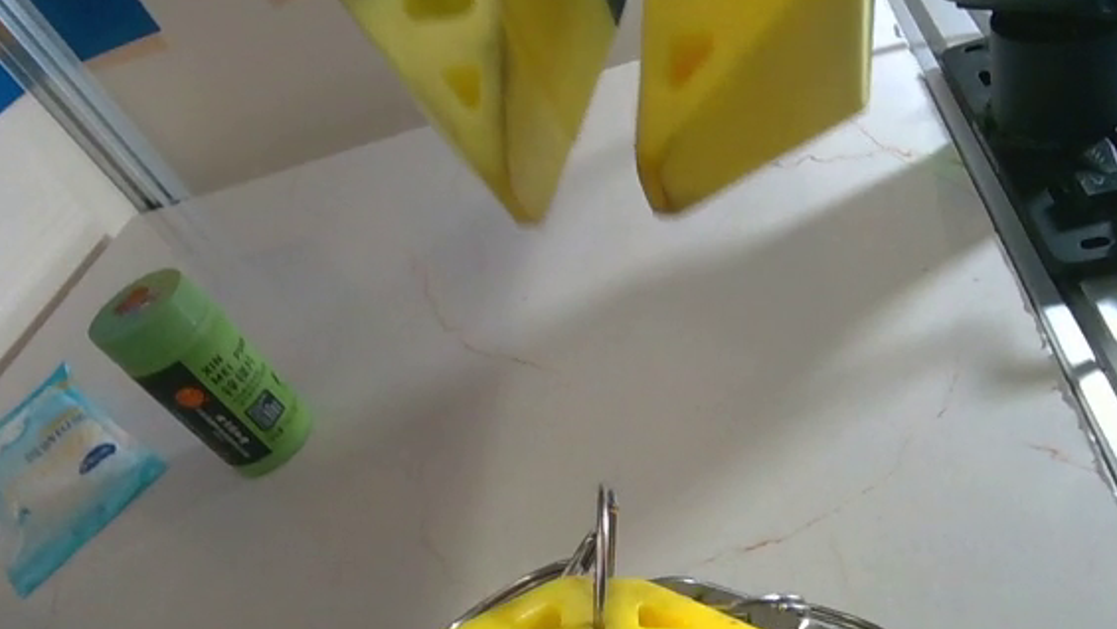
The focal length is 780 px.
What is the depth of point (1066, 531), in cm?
24.8
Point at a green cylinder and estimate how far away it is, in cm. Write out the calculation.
Location: (161, 329)
Edge pixels: (121, 293), (295, 451)
Size in the image = √((295 − 121)² + (451 − 293)²) = 235 px
True size ≈ 11.4 cm
Distance = focal length × true size / size in the image = 780 × 11.4 / 235 = 37.8 cm
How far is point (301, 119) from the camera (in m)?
0.76
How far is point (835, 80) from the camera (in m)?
0.10
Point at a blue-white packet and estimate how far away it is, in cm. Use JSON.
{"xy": [56, 467], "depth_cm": 45.9}
